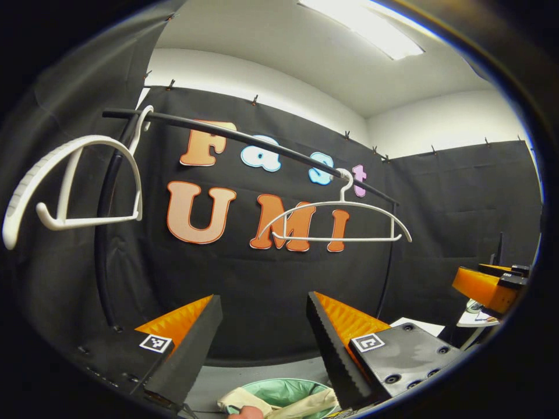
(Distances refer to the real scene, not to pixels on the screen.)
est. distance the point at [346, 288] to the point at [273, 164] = 946 millimetres.
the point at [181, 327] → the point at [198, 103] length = 1249 millimetres.
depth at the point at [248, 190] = 941 millimetres.
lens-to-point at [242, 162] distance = 960 millimetres.
